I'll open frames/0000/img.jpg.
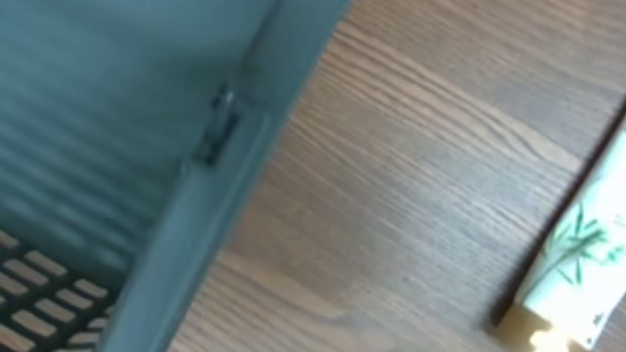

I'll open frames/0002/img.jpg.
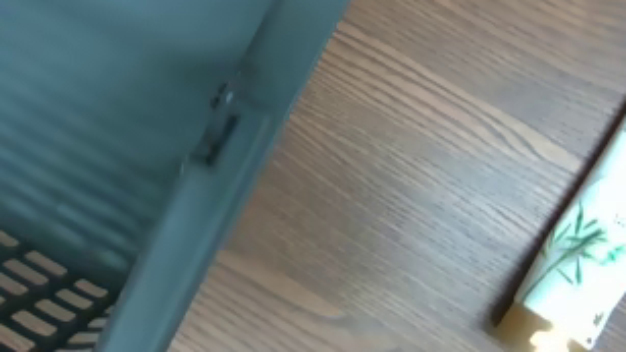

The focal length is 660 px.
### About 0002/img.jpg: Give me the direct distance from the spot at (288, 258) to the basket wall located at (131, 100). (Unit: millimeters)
~150mm

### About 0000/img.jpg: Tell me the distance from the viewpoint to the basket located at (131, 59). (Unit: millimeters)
~442mm

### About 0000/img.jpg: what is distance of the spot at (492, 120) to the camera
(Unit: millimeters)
~429mm

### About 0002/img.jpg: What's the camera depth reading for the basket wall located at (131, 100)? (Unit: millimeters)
~441mm

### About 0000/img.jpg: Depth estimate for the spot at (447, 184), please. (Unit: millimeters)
~430mm

